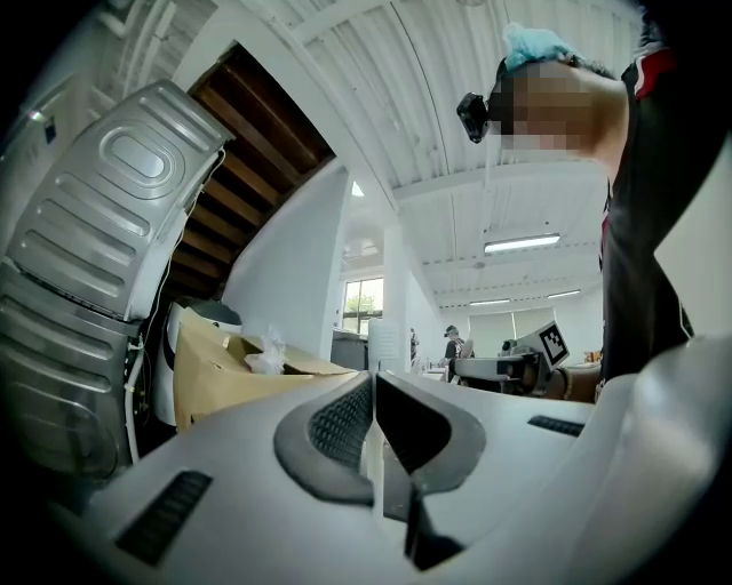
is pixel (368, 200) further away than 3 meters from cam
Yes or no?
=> No.
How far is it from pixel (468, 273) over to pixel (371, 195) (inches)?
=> 118 inches.
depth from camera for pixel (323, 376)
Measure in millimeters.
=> 531 millimeters.
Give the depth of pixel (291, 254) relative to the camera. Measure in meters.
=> 1.31 meters.
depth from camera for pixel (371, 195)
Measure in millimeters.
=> 1653 millimeters.
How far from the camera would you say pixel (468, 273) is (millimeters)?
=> 3571 millimeters.
